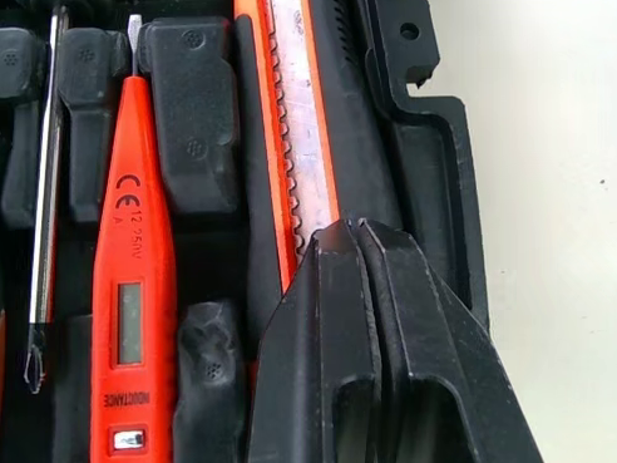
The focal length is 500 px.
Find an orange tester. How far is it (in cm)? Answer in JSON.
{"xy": [127, 324], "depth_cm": 10.4}
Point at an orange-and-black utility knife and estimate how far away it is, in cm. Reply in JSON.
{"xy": [292, 97], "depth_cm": 11.8}
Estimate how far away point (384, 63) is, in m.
0.117
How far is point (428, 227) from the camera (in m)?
0.110
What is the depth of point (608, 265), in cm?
13.6
